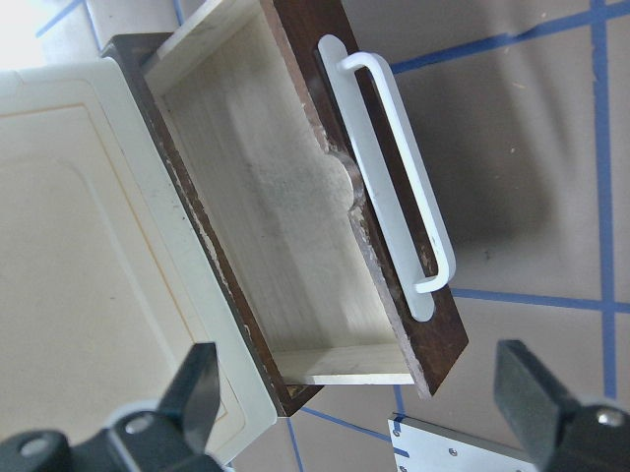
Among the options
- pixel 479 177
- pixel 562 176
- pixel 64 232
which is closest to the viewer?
pixel 64 232

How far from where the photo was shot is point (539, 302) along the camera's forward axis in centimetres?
43.2

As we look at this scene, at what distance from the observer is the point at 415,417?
0.586 meters

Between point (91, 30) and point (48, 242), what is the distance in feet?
1.912

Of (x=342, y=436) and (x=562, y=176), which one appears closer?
(x=562, y=176)

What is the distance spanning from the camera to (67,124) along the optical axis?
12.86 inches

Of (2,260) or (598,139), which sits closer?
(2,260)

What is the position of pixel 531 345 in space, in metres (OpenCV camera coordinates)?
(0.205, 0.110, 0.454)

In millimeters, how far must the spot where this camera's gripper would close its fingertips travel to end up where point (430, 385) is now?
172

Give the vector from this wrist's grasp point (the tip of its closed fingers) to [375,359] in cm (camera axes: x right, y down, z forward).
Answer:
(3.1, 6.4, 21.9)

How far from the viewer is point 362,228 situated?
292 mm

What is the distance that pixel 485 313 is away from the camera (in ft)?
1.549

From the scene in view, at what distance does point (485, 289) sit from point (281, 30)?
1.045 feet

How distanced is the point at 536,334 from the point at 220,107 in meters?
0.369

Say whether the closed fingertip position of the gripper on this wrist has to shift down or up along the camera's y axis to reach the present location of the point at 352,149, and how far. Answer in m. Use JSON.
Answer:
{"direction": "up", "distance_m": 0.094}

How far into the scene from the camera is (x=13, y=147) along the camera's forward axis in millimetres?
298

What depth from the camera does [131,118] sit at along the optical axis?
360mm

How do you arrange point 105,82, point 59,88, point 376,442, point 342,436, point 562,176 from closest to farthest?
1. point 59,88
2. point 105,82
3. point 562,176
4. point 376,442
5. point 342,436

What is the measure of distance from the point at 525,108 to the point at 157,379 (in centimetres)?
35.7

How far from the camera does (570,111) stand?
36.1 cm

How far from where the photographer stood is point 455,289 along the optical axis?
485 millimetres

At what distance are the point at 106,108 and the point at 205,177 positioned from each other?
0.128 meters

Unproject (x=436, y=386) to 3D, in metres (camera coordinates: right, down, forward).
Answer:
(0.077, 0.104, 0.313)

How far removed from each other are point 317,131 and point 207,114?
0.183 m

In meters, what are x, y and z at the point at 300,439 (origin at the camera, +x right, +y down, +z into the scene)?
(-0.038, 0.342, 0.769)

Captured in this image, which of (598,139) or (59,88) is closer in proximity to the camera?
(59,88)

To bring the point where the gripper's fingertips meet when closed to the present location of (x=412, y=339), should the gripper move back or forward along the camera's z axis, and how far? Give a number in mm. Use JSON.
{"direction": "forward", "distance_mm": 146}
